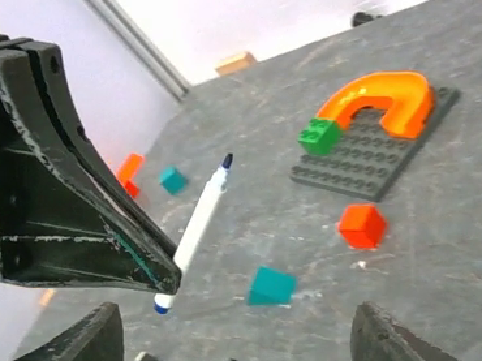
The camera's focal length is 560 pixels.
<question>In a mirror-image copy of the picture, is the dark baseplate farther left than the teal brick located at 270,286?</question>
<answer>yes</answer>
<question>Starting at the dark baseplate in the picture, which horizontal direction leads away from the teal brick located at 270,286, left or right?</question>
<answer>right</answer>
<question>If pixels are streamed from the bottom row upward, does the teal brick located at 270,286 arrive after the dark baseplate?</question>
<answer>no</answer>
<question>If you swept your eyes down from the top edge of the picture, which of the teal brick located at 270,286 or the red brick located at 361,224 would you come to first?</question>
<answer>the red brick</answer>
